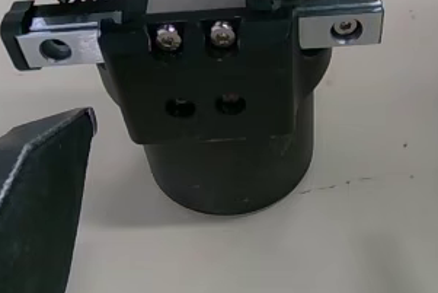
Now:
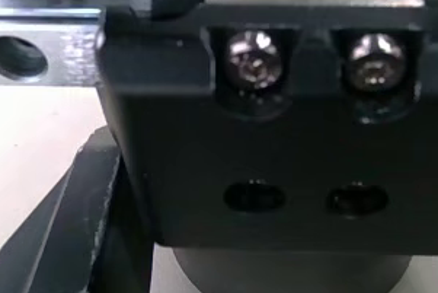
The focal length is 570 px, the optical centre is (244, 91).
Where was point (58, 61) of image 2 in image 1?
[77, 50]
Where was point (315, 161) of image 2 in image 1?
[211, 87]
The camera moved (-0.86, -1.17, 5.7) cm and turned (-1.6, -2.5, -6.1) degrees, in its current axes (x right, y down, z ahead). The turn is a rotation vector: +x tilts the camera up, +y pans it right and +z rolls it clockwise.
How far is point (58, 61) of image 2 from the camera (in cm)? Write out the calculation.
Match in image 1: (77, 50)
Lens distortion: small
Corrected for the turn = (77, 50) rotated by (1.6, 2.5, 6.1) degrees = (109, 18)
Shift in x = 109 − 58 = 51 px
Pixels from centre = 109 − 244 = -135 px
Depth = (focal length × move right − pixels from centre × move ahead) / shift = (570 × (-0.86) − (-135) × 5.7) / 51 = (-490.2 − (-769.5)) / 51 = 279.3 / 51 = 5.5 cm
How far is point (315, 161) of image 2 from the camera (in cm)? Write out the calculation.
Match in image 1: (211, 87)
Lens distortion: small
Corrected for the turn = (211, 87) rotated by (1.6, 2.5, 6.1) degrees = (237, 69)
Shift in y = 69 − 161 = -92 px
Pixels from centre = 69 − 91 = -22 px
Depth = (focal length × move down − pixels from centre × move ahead) / shift = (570 × (-1.17) − (-22) × 5.7) / (-92) = (-666.9 − (-125.4)) / (-92) = -541.5 / (-92) = 5.9 cm
